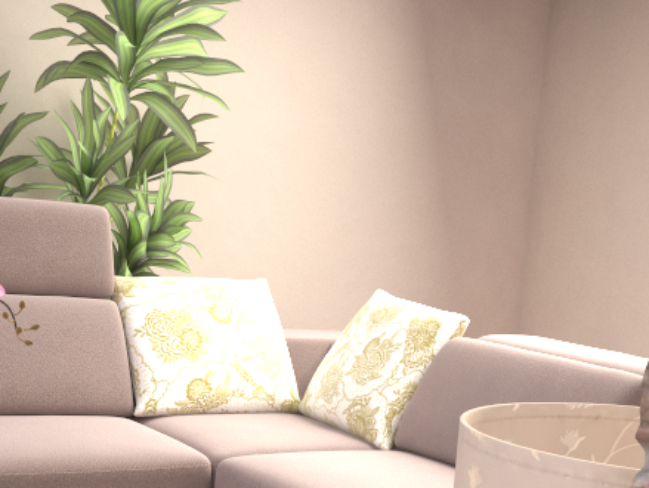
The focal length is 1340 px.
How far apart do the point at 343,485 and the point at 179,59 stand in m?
1.63

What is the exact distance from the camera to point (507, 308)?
5795mm

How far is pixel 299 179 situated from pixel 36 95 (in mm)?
1022

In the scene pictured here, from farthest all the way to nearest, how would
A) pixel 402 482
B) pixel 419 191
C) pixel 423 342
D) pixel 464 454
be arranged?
1. pixel 419 191
2. pixel 423 342
3. pixel 402 482
4. pixel 464 454

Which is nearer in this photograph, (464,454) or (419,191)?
(464,454)

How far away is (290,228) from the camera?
526 cm

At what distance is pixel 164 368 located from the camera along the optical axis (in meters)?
3.81

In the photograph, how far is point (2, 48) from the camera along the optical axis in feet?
15.4

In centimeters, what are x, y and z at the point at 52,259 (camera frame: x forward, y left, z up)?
(384, 74, -5)

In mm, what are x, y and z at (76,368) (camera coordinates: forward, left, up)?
(3725, 672, -344)

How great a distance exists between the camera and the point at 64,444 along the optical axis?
10.7ft

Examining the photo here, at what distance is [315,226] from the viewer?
5.31 meters

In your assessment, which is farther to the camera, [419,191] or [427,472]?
[419,191]

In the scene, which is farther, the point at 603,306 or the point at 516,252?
the point at 516,252

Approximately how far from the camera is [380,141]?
214 inches

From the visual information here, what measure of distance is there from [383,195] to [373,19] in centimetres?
66

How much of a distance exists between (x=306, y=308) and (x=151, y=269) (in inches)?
35.1

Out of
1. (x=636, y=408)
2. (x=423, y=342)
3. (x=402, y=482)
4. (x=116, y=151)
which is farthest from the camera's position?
(x=116, y=151)

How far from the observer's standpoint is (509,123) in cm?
573

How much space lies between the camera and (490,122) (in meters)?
5.68

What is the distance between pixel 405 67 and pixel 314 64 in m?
0.41

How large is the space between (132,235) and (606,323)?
1.99 m

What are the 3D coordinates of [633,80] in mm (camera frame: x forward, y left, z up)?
(5305, -1195, 622)
